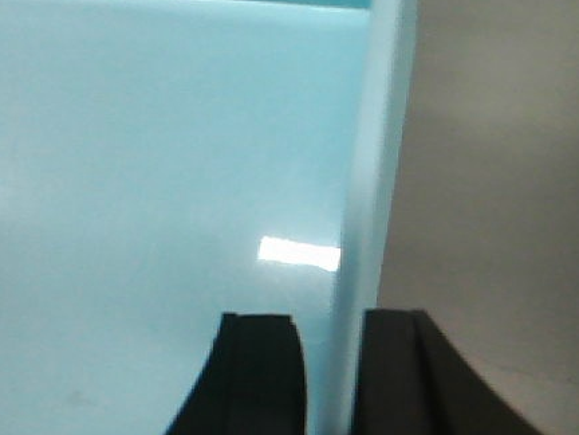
Let me know the depth of point x=121, y=289. In meters, please.
It's about 0.215 m away.

Point x=106, y=411 from point x=154, y=325, distance, in meters?
0.029 m or so.

How far from the camera would you say point x=354, y=428 is, in meters?
About 0.092 m from the camera.

Please compute the straight-line distance between point x=354, y=428 and point x=307, y=220. In meters, please.
0.119 m

Not the pixel distance, the real one: how far is point x=121, y=289 from point x=304, y=3, in meters?
Roughly 0.108 m in a straight line.

I'd like the distance from the camera to point x=154, y=325. In meters, please.
Estimated at 0.214 m.

Does point x=307, y=220 fall at a range of less than 0.3 m from the camera?
yes

Looking at this photo, what's the depth of point x=304, y=3, in meters?
0.208 m.

